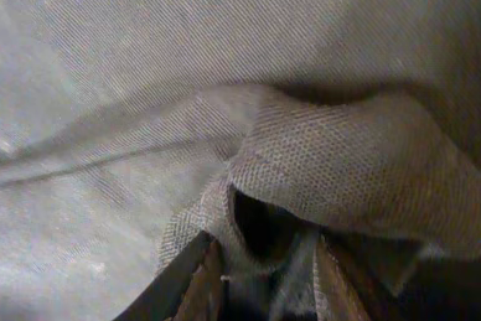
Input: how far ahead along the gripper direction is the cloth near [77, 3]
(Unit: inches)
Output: 2.0 in
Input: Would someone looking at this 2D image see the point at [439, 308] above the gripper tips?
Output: no
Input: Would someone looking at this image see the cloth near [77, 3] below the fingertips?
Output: no
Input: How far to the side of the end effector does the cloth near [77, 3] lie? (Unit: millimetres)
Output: 57 mm to the left
